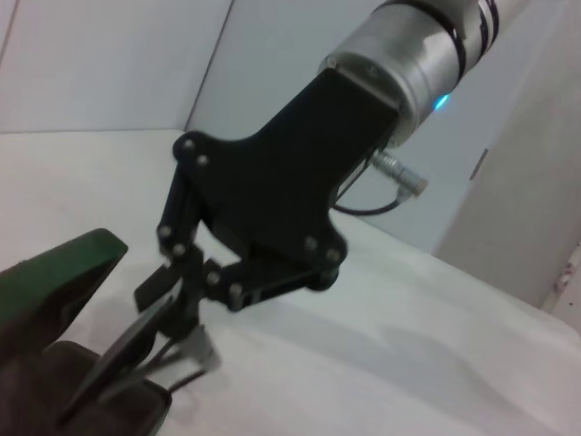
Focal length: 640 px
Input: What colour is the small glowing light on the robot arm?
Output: Light blue
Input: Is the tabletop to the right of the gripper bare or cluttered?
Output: Bare
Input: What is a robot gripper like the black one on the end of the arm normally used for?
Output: It is used for grasping, holding and moving objects.
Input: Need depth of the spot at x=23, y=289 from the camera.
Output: 22.3 centimetres
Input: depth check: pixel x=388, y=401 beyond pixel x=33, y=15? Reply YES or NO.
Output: NO
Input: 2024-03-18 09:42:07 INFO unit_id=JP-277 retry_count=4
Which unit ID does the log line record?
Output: The log line records the unit ID JP-277.
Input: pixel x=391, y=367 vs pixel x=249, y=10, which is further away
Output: pixel x=249, y=10
